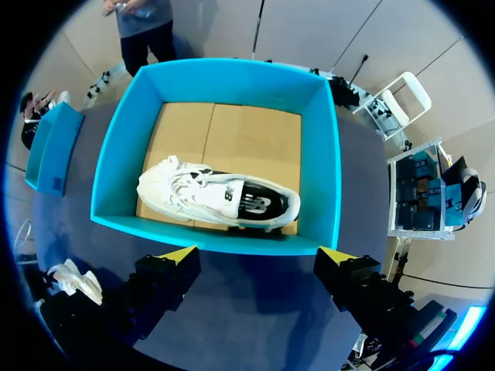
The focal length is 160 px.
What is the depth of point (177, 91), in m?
0.29
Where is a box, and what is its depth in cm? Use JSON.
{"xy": [222, 81], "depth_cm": 26.7}
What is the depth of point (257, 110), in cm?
35.1
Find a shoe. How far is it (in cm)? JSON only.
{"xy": [184, 191], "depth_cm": 22.5}
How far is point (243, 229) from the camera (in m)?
0.31
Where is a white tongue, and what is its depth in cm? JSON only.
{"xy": [219, 196], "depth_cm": 21.7}
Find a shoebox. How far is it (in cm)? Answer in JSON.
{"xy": [251, 94], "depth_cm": 30.8}
